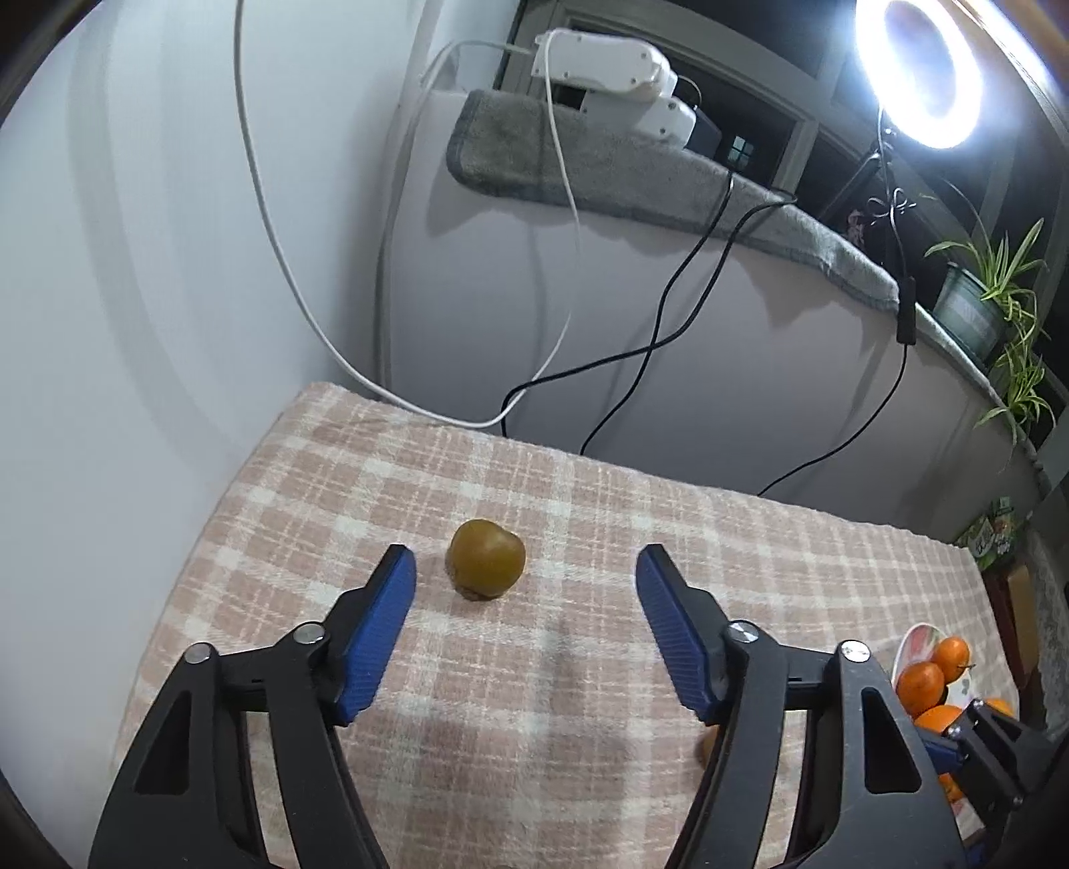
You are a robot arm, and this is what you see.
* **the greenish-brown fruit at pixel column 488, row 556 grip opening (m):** 0.033
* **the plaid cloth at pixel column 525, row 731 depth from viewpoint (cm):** 13.4
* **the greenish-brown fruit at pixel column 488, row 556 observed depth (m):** 0.164
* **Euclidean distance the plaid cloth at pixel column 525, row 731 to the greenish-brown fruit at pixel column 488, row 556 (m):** 0.076
